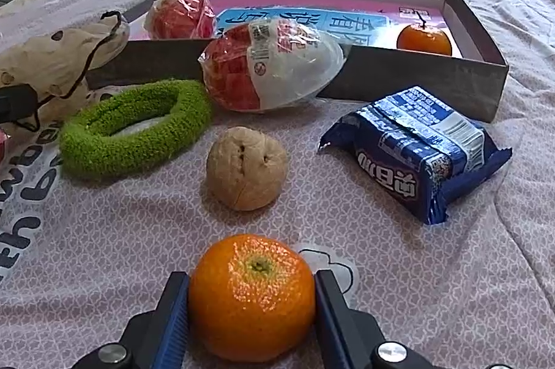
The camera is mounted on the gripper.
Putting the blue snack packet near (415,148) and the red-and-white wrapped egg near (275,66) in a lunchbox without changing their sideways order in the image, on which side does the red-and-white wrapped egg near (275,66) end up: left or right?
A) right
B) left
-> B
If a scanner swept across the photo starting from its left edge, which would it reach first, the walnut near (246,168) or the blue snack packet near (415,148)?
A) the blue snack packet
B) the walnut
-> B
